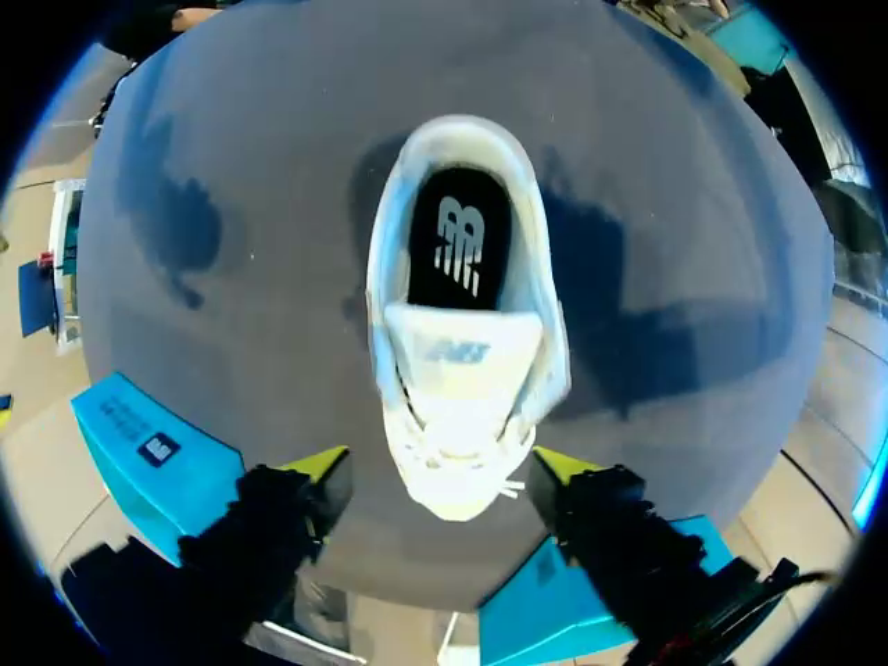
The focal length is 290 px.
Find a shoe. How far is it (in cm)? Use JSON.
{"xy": [491, 340], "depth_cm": 12.1}
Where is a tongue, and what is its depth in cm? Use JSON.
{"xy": [464, 360], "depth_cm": 12.5}
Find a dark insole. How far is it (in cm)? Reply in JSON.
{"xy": [461, 228], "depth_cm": 16.1}
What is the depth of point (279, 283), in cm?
22.5
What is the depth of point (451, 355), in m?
0.13
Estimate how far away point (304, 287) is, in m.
0.23
